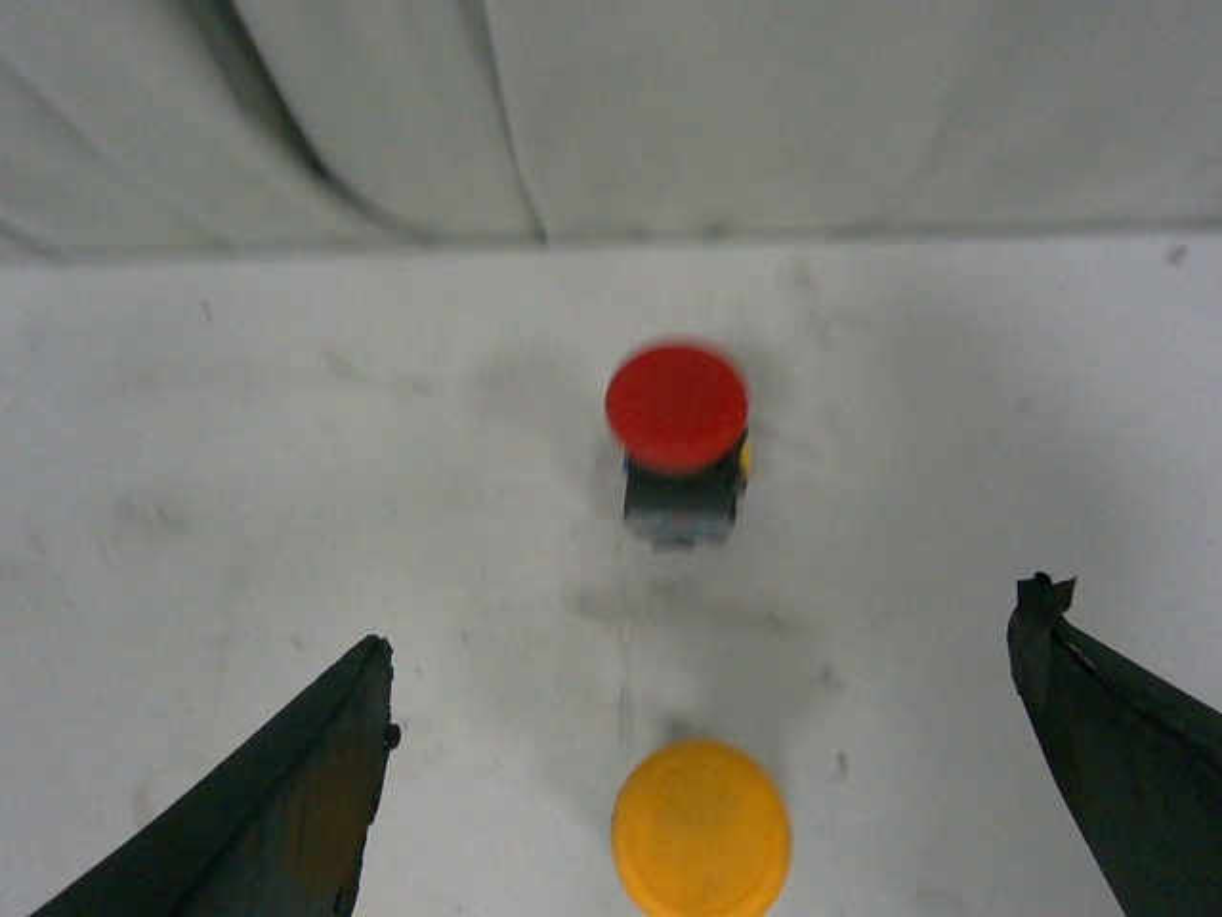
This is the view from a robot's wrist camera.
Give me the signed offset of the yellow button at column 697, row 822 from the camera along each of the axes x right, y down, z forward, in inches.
[0.7, 2.9, 6.3]
